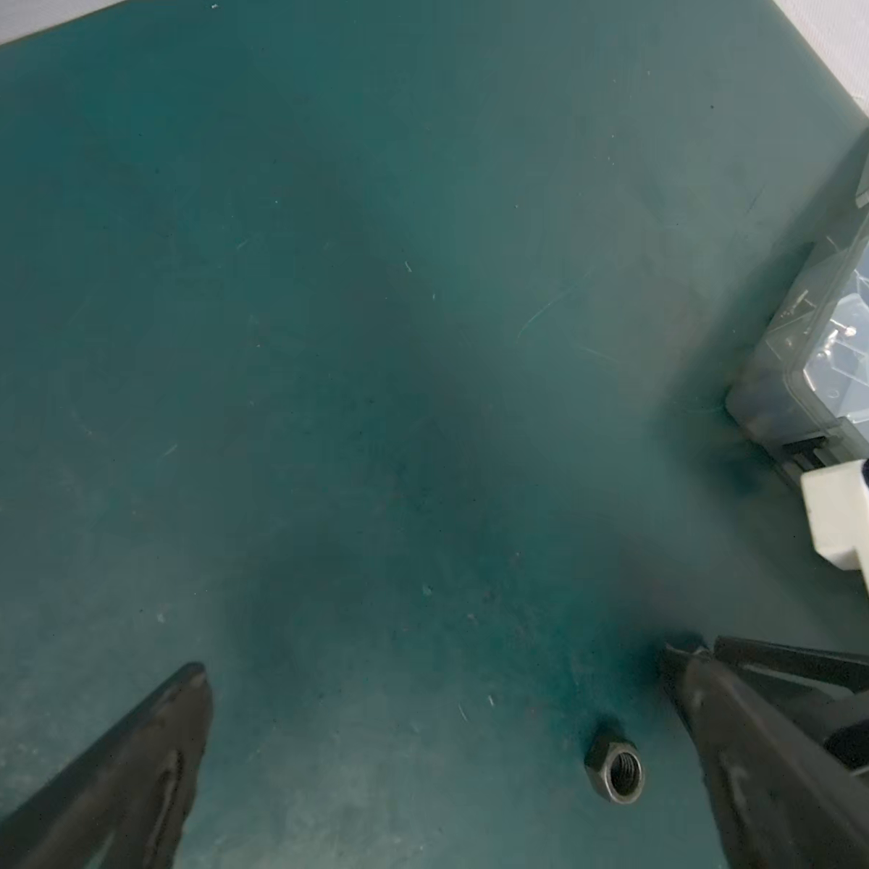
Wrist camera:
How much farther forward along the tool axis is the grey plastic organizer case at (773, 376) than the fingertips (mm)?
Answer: 168 mm
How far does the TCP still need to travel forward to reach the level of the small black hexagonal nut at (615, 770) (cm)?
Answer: 5.9 cm
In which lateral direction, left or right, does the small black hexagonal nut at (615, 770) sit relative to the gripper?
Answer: Right
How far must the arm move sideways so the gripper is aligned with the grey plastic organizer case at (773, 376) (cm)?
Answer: 16.9 cm to the right
